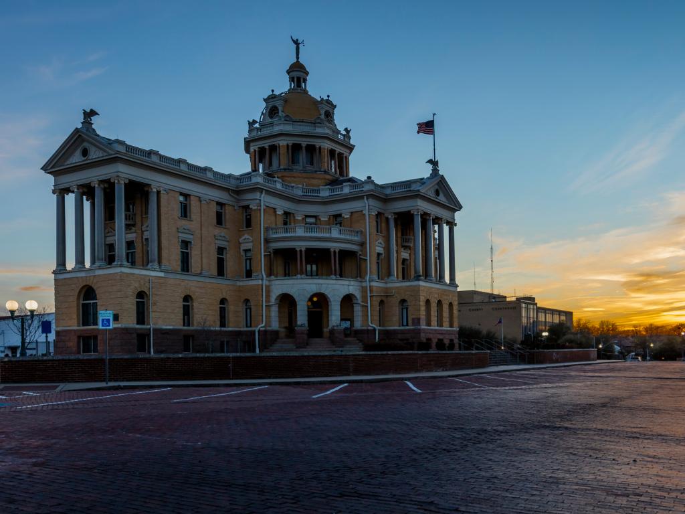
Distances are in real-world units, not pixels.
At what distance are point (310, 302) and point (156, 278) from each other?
47.7 feet

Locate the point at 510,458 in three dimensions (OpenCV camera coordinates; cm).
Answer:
(265, 318, 1083)

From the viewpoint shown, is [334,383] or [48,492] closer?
[48,492]

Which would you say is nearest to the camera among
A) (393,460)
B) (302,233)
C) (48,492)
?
(48,492)

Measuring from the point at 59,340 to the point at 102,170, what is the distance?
11800 mm

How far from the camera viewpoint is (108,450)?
11.9 metres

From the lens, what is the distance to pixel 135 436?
13.7 meters

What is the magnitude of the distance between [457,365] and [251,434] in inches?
1244

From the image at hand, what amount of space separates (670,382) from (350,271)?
99.5ft

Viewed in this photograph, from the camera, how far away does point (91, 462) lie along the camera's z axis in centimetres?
1072

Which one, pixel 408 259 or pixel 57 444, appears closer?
pixel 57 444

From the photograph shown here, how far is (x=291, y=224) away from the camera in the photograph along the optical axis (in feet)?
195

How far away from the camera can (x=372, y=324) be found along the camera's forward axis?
2237 inches

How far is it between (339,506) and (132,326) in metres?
38.6

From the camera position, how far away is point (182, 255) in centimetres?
5041

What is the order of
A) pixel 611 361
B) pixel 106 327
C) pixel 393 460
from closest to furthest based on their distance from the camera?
pixel 393 460
pixel 106 327
pixel 611 361

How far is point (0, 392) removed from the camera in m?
25.1

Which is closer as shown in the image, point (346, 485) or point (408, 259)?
point (346, 485)

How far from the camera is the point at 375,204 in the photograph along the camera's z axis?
5931 cm

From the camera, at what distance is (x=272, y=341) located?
178 feet

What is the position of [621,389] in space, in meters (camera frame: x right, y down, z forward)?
(11.24, 5.34, 27.59)

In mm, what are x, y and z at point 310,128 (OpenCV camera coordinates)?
(-3018, -12167, 65125)

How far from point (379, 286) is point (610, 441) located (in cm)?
4602
